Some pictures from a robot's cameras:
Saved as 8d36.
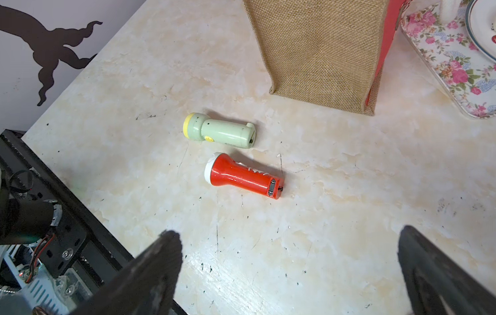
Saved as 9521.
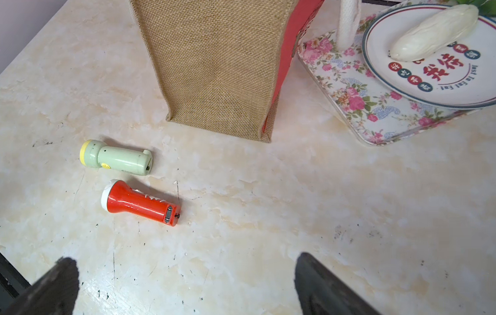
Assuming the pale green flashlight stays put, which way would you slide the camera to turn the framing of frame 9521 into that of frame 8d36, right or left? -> left
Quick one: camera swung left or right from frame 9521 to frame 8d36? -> left
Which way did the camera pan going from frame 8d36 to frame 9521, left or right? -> right
